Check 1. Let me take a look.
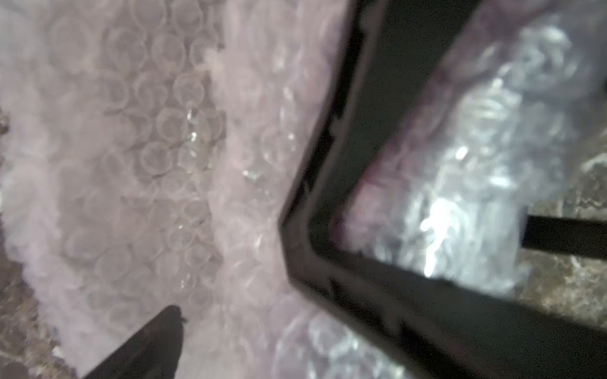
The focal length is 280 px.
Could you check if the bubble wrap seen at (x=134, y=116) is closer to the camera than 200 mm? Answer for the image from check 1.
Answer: yes
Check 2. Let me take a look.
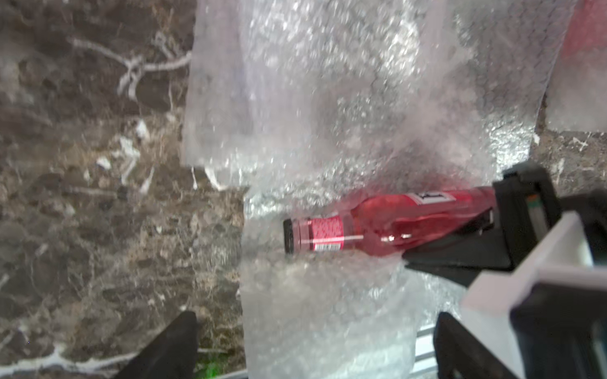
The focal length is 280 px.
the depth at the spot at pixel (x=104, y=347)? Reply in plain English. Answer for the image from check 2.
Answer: Maybe 267 mm.
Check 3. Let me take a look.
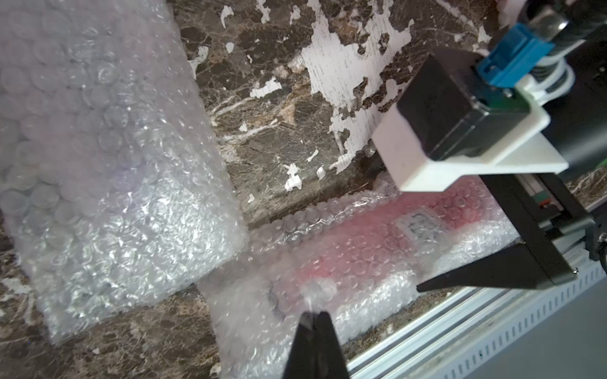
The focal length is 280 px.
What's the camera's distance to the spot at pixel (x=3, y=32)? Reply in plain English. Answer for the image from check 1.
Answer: Approximately 88 mm.
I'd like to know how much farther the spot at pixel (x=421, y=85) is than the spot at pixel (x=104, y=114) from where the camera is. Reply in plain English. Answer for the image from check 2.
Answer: It's 34 mm deeper.
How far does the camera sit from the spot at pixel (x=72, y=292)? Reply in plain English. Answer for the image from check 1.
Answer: Roughly 120 mm from the viewpoint.
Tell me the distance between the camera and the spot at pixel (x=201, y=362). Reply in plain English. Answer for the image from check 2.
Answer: About 285 mm.
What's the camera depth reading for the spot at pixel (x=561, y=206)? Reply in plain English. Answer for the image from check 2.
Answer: Its depth is about 158 mm.
